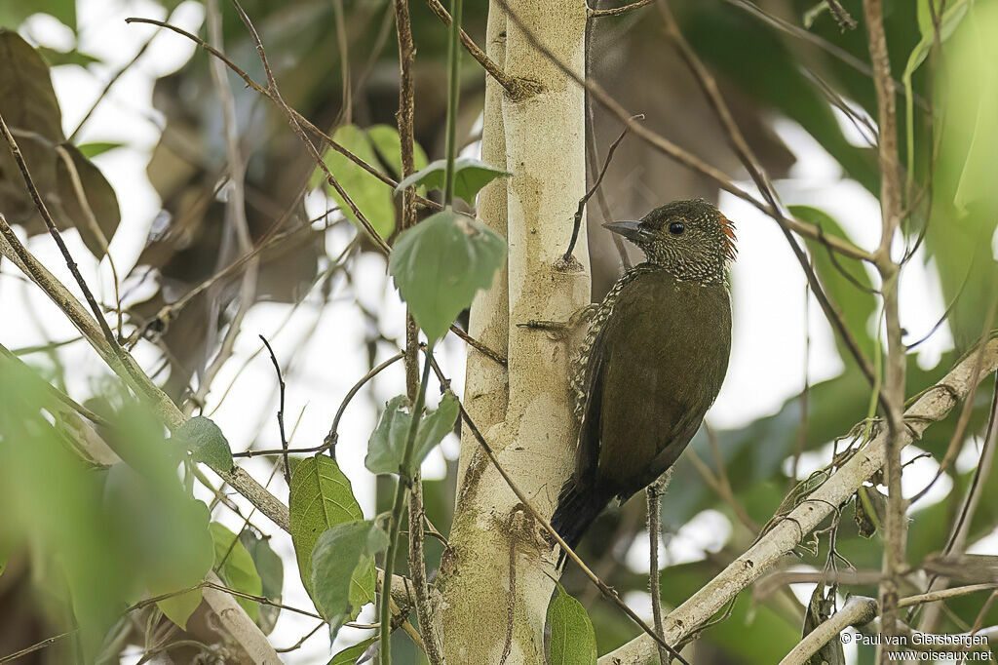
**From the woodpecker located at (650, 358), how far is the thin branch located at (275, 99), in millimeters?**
255 mm

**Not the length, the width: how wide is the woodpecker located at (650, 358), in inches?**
2.9 in

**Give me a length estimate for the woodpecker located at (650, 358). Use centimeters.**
19.2 cm

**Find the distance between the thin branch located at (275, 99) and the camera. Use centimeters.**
62.0 cm

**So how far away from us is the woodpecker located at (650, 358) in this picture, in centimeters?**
77.3 cm

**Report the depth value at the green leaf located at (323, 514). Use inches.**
23.8 in

